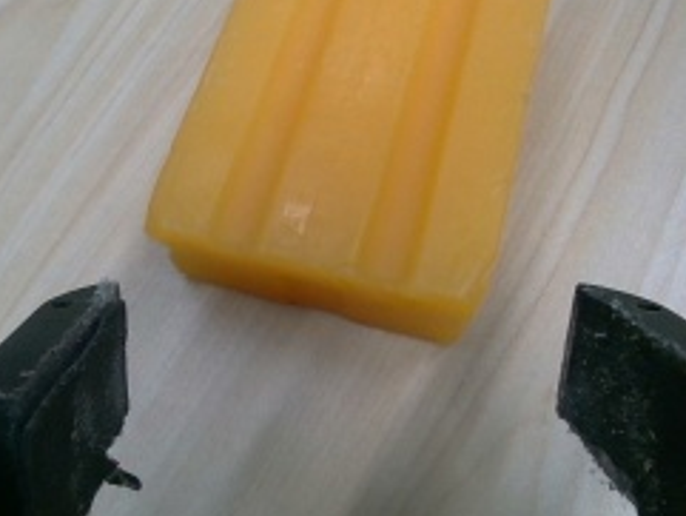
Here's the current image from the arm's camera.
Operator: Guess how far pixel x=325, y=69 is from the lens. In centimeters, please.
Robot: 13.7
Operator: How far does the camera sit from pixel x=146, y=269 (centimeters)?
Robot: 15.4
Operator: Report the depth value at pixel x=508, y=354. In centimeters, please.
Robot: 14.4
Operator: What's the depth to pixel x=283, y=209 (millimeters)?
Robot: 125
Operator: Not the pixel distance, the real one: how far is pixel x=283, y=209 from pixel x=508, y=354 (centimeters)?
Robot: 6.2
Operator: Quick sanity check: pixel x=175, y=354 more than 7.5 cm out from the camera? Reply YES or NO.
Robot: YES.
